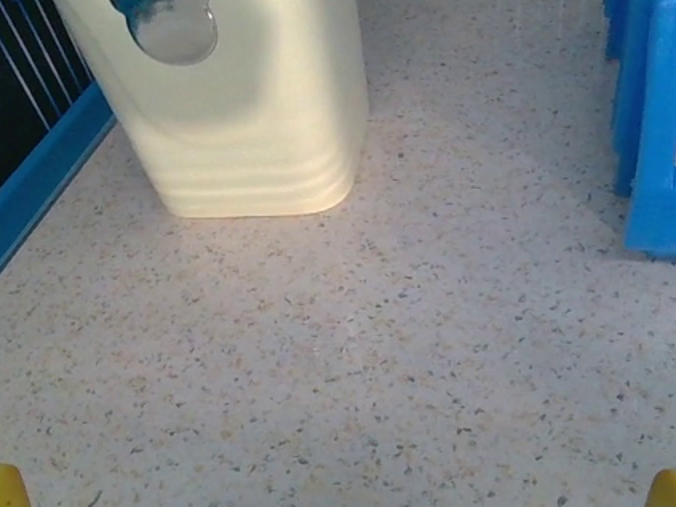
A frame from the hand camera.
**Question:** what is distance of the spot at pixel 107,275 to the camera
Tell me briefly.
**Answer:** Looks like 13.4 in.

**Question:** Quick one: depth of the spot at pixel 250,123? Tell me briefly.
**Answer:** Somewhere near 12.0 in.

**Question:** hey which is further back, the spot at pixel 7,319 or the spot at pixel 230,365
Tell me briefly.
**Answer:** The spot at pixel 7,319 lies farther out.

